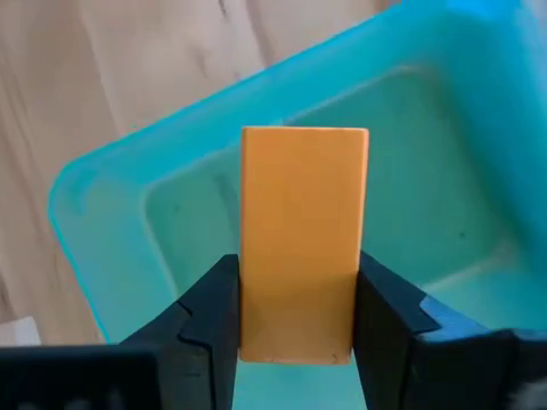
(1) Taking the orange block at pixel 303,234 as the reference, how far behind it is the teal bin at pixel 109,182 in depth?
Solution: Just about 10.5 cm.
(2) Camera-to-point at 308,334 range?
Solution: Approximately 9.0 cm.
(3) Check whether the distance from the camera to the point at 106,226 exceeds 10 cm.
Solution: yes
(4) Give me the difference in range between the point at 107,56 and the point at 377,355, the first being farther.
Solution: Approximately 12.5 cm.
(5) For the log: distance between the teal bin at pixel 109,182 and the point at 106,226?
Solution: Somewhere around 2.4 cm.
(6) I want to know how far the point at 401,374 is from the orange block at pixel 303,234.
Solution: About 3.6 cm.
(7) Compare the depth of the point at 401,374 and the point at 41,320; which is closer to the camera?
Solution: The point at 401,374 is in front.
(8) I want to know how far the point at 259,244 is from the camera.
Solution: About 8.8 cm.
